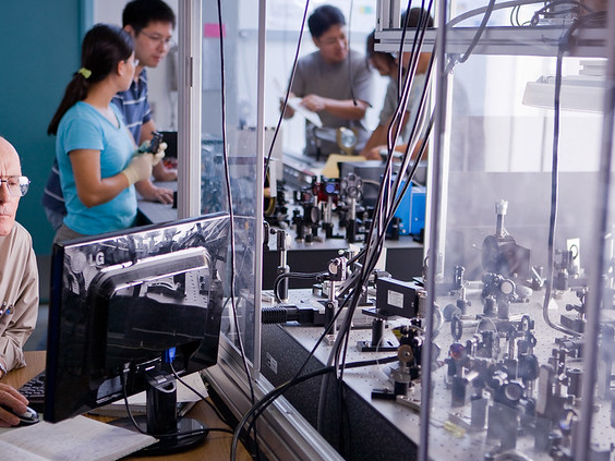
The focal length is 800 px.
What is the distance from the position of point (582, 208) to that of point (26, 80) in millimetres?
4536

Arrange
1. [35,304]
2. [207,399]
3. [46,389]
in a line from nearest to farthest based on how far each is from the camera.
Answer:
[46,389] < [207,399] < [35,304]

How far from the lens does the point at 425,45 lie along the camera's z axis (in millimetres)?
1541

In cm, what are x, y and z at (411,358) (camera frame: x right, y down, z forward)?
(18, 22, 139)

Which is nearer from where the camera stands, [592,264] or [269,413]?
[592,264]

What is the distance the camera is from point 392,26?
1780 millimetres

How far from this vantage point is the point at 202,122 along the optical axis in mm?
2140

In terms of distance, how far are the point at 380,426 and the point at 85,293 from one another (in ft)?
1.74

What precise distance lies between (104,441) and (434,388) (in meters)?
0.72

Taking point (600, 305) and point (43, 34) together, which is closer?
point (600, 305)

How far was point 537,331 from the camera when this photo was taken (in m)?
1.32

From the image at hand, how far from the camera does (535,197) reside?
113cm

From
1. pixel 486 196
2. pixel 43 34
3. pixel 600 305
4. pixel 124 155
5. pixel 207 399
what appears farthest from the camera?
pixel 43 34

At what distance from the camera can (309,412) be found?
1.65 m

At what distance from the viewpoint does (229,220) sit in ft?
5.23

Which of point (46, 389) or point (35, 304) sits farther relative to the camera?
point (35, 304)

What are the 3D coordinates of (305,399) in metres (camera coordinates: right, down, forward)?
(0.00, 0.35, 1.66)

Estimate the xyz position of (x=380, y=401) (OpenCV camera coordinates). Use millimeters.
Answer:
(122, 288, 1359)

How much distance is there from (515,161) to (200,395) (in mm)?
887

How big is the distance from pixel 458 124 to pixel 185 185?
4.05 feet

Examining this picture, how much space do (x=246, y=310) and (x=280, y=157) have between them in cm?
194

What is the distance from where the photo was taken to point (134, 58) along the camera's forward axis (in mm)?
3021

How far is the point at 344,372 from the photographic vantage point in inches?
58.7
